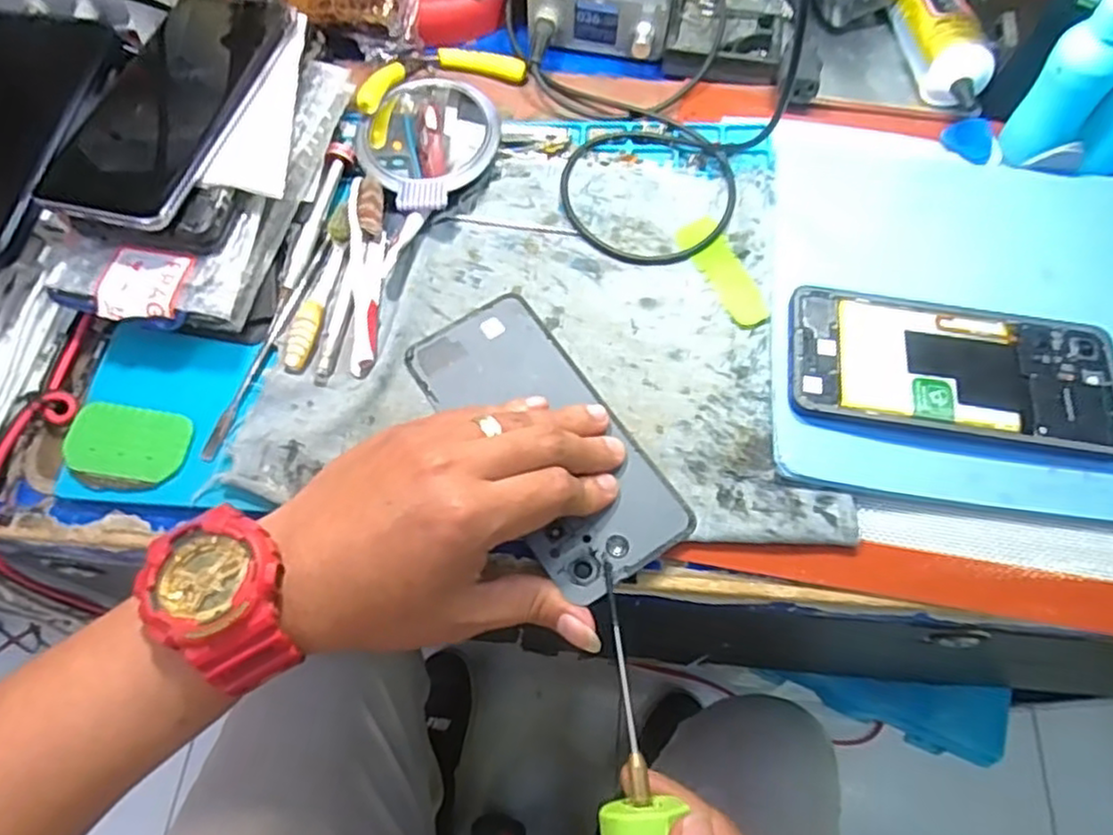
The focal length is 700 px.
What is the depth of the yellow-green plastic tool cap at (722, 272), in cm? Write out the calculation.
Edges: (689, 223), (762, 324)
Physical span ≈ 6.7 cm
Apparent span = sqrt((762 - 689)^2 + (324 - 223)^2) = 125 px
Depth = focal length * physical span / apparent span = 700 * 6.7 / 125 = 37.5 cm
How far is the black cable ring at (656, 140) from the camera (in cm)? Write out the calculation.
Edges: (559, 196), (736, 196)
Physical span ≈ 9.9 cm
Apparent span = 736 - 559 = 177 px
Depth = focal length * physical span / apparent span = 700 * 9.9 / 177 = 39.2 cm
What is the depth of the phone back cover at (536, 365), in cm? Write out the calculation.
Edges: (460, 317), (640, 569)
Physical span ≈ 15.0 cm
Apparent span = sqrt((640 - 460)^2 + (569 - 317)^2) = 310 px
Depth = focal length * physical span / apparent span = 700 * 15.0 / 310 = 33.9 cm
